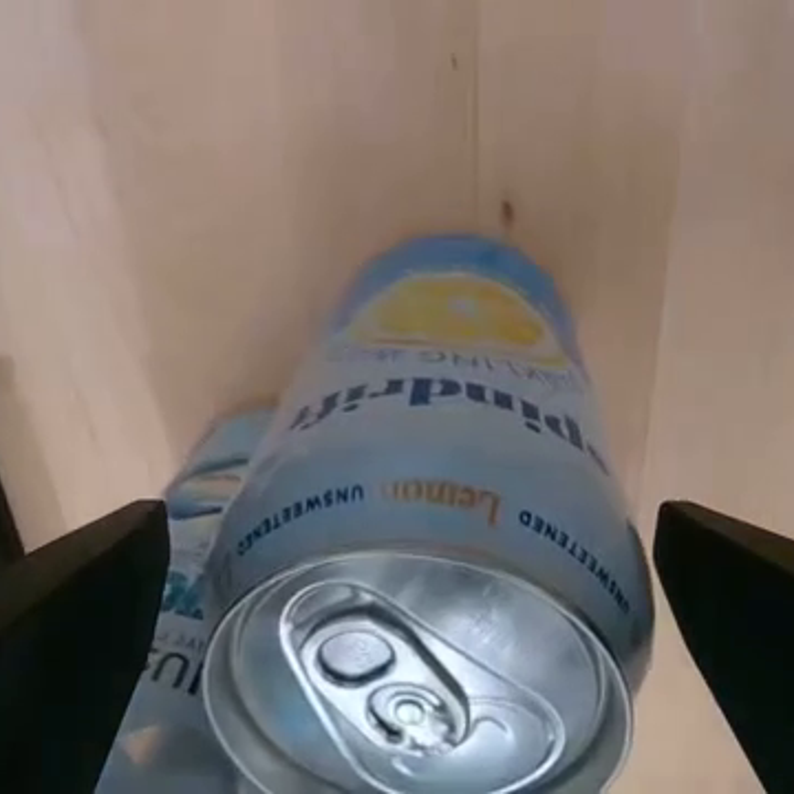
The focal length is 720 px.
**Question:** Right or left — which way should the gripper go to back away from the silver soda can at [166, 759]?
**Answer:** right

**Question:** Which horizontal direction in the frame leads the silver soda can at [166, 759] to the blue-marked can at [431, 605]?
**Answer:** right

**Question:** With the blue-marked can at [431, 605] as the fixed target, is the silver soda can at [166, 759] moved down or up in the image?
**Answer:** up

